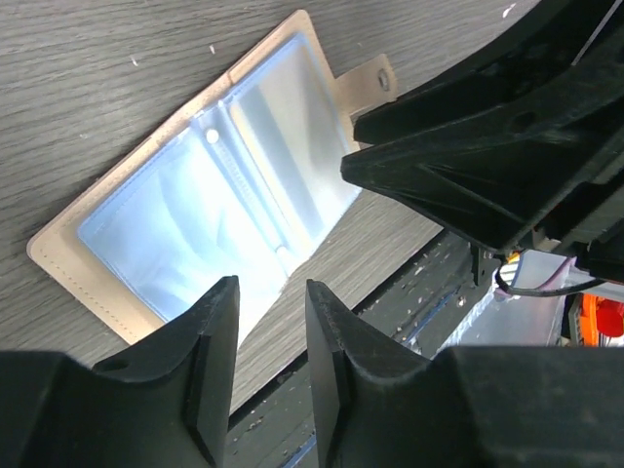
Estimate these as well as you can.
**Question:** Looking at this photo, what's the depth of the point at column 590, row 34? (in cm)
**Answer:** Roughly 16.4 centimeters.

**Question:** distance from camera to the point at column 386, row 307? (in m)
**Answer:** Roughly 0.319 meters.

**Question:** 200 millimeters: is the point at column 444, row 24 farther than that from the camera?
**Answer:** Yes.

